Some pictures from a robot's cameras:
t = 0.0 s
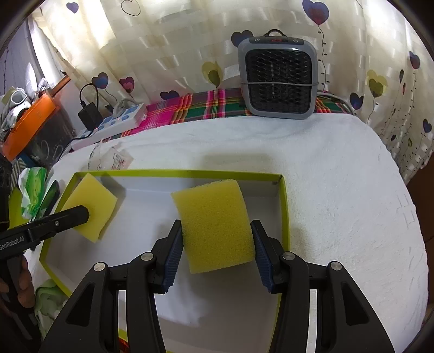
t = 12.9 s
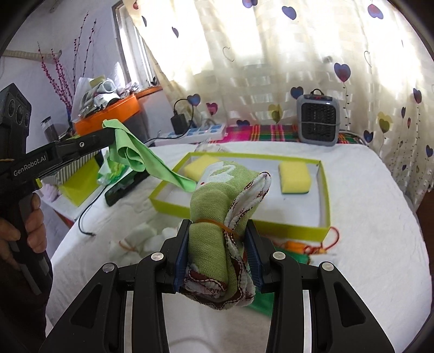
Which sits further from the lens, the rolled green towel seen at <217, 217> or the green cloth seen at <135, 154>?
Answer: the green cloth
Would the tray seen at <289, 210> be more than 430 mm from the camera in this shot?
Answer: nope
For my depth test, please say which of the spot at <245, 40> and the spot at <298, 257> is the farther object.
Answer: the spot at <245, 40>
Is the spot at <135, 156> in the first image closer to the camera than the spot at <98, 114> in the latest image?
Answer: yep
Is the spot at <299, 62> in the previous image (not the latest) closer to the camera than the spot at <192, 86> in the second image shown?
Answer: yep
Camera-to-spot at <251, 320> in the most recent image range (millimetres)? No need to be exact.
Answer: roughly 130 mm
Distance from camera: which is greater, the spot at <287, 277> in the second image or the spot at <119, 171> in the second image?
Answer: the spot at <119, 171> in the second image
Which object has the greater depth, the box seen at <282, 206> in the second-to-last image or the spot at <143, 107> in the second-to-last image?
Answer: the spot at <143, 107> in the second-to-last image
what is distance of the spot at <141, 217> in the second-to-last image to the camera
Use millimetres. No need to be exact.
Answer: roughly 160 mm
